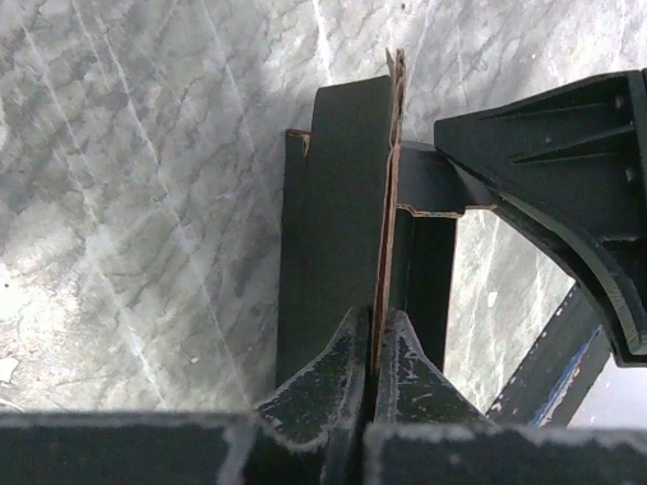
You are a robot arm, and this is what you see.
(1) Okay, how far behind the spot at (96,243) does the spot at (264,264) sit?
Solution: 3.9cm
(2) Say the depth of the spot at (7,350).
Solution: 18.1cm
(3) Report the depth value at the spot at (315,188).
Solution: 19.6cm
(4) From the camera's point of view, is the spot at (181,216) more than 10cm away? True or false?
Solution: true
(5) At what distance from the camera does the spot at (176,257) appear?
Solution: 20.4cm
(6) Give me the direct distance from the spot at (181,216) to the spot at (315,188).
Solution: 4.8cm
(7) What is the distance between the camera and the spot at (193,363)?
Solution: 21.9cm
